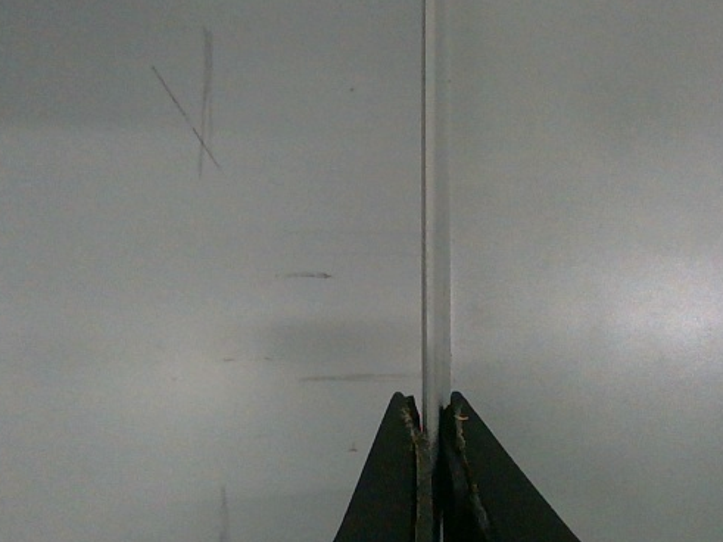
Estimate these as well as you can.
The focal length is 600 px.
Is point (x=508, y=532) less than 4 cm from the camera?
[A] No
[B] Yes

A

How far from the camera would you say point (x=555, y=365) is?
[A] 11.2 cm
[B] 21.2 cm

A

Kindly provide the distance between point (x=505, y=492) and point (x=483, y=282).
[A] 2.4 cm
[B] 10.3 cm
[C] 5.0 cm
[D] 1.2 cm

C

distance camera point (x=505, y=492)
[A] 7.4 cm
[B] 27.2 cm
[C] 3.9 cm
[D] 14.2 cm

A

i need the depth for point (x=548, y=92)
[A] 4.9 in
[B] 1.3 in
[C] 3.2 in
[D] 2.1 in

A

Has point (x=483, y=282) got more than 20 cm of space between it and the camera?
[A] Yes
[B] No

B

